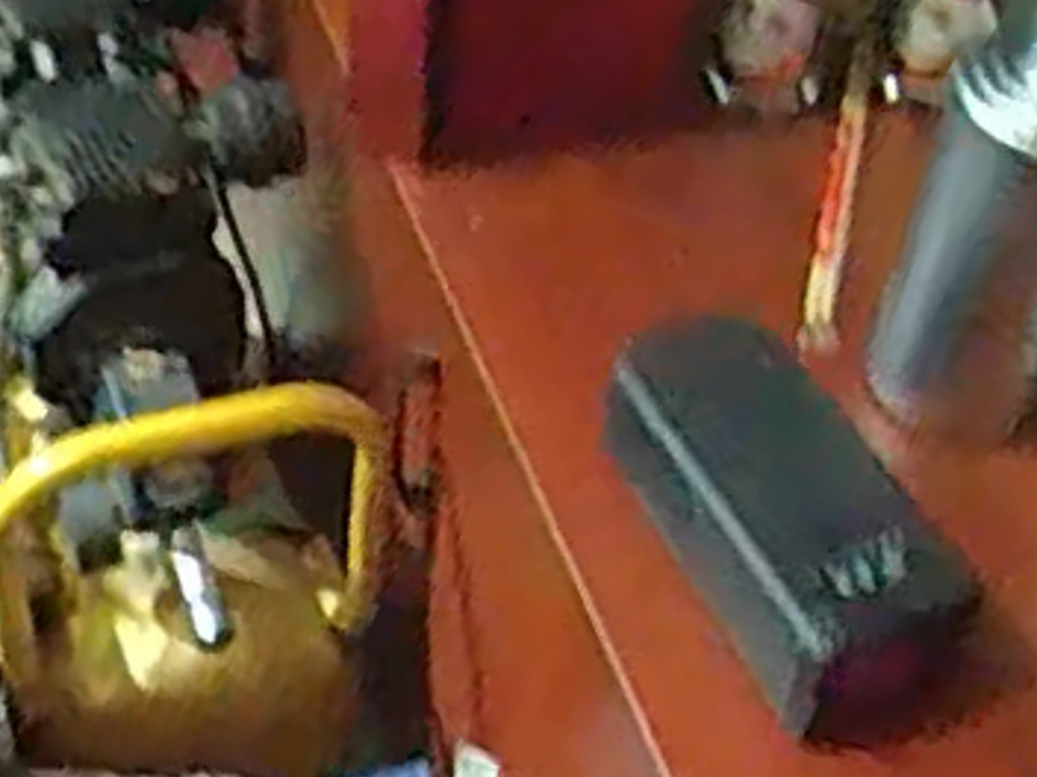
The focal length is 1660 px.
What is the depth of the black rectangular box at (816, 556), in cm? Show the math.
Edges: (665, 320), (923, 722)
Real size ≈ 18.9 cm
Apparent size = sqrt((923 - 665)^2 + (722 - 320)^2) = 478 px
Depth = focal length * real size / apparent size = 1660 * 18.9 / 478 = 65.6 cm
